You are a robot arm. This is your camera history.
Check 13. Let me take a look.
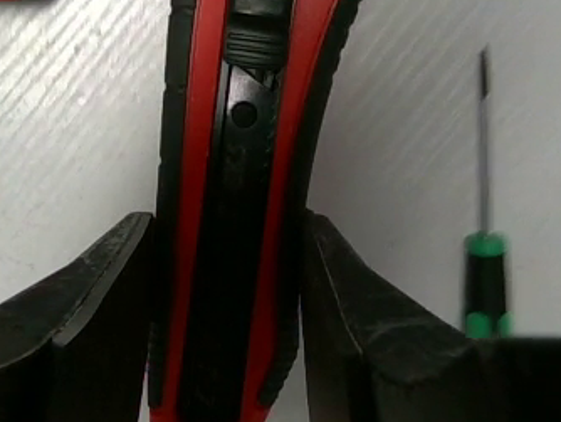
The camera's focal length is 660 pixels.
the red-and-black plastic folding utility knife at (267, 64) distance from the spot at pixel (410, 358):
0.07 m.
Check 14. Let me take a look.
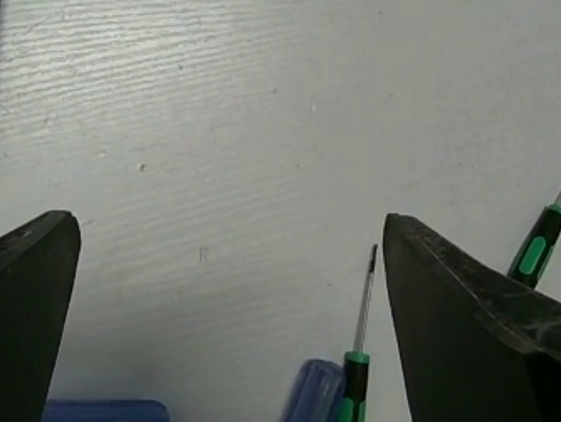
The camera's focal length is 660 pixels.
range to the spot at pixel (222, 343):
0.29 m.
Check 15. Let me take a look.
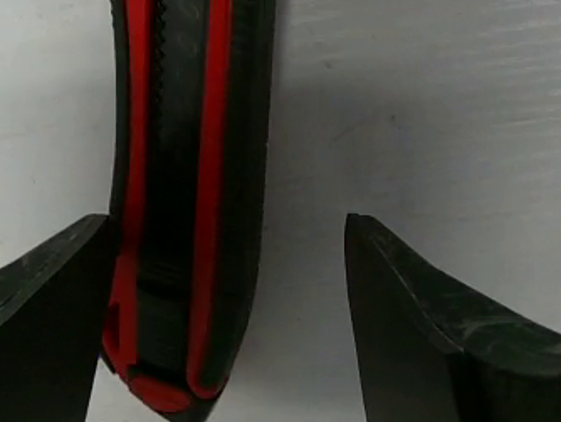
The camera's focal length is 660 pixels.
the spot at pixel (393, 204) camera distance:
0.16 m.
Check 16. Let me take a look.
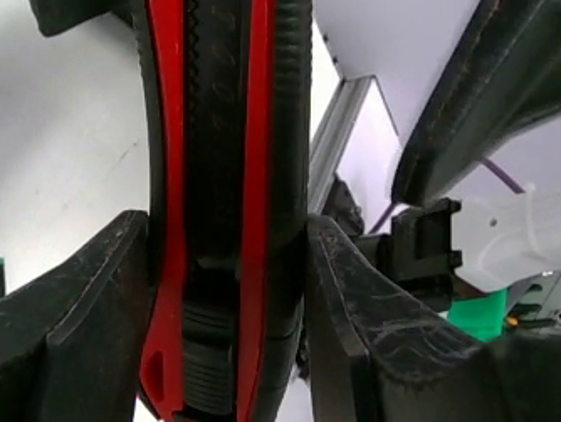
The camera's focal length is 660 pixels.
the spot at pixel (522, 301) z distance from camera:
1.09 m.
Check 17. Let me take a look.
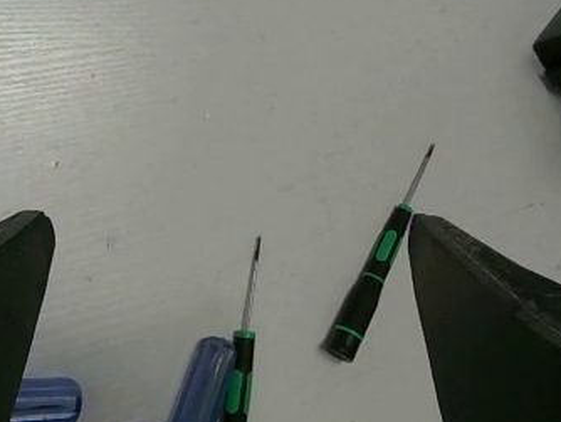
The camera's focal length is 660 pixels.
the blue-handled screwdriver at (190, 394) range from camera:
0.32 m.
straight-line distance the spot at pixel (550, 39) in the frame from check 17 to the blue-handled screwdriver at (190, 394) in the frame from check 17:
0.34 m.
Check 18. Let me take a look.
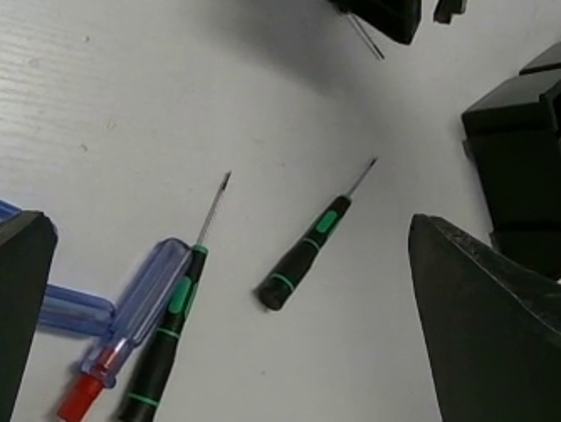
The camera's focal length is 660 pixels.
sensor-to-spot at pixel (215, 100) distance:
0.38 m.
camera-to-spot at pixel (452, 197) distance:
0.56 m.
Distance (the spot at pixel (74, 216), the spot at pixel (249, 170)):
0.12 m.
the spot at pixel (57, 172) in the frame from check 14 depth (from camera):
0.26 m.
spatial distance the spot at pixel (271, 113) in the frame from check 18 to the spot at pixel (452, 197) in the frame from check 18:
0.21 m.
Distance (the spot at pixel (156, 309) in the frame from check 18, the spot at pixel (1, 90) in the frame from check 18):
0.13 m.
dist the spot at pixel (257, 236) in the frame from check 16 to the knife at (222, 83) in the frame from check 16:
0.03 m.
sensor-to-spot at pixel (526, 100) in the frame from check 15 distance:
0.14 m.
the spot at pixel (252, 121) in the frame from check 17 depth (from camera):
0.35 m.
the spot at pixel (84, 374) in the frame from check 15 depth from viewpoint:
0.13 m.
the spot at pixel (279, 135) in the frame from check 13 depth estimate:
0.13 m.
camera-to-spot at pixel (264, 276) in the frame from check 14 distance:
0.29 m.
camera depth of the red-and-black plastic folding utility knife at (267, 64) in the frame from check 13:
0.13 m.
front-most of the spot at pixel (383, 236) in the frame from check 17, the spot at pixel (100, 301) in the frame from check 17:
The spot at pixel (100, 301) in the frame from check 17.
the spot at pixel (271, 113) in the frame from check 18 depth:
0.41 m.
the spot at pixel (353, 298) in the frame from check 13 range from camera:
0.10 m.
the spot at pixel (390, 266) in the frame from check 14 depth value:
0.15 m.
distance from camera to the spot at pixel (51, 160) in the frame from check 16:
0.36 m.
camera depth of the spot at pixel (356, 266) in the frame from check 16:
0.11 m.
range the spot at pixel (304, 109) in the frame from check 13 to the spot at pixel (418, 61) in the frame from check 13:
0.05 m.
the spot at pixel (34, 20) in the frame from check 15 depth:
0.14 m.
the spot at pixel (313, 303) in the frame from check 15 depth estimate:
0.17 m.
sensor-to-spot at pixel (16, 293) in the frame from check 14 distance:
0.11 m.
